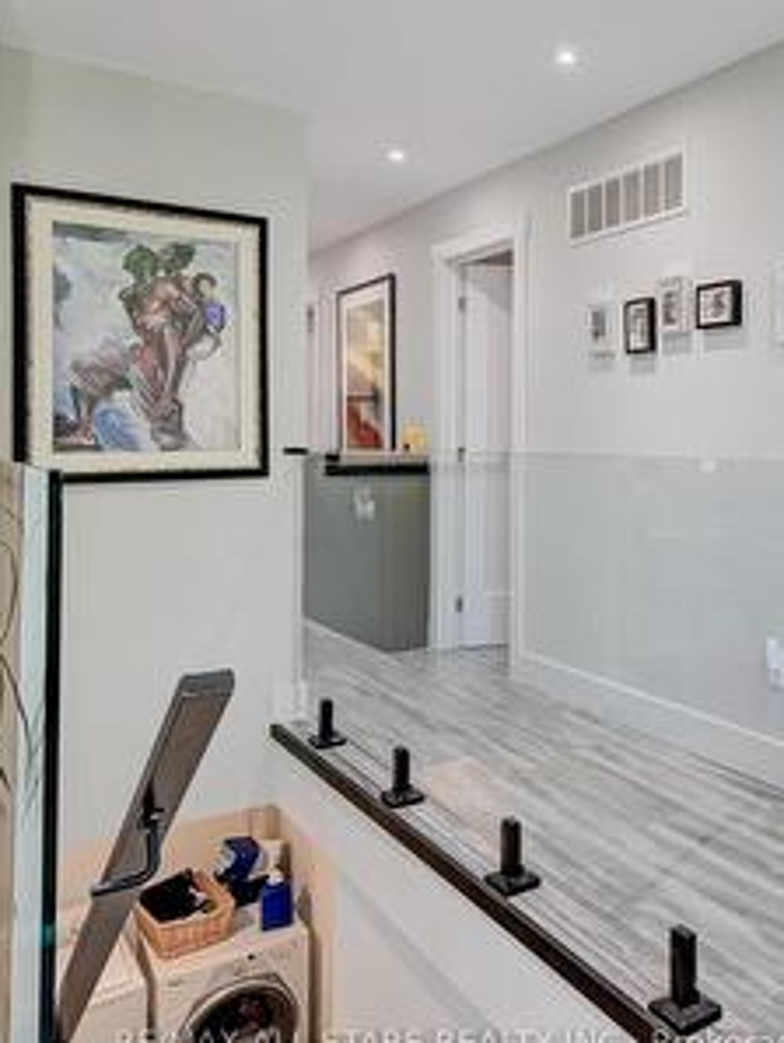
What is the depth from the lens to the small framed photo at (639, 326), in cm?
369.2
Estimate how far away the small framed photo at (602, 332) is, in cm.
391.2
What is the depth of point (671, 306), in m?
3.54
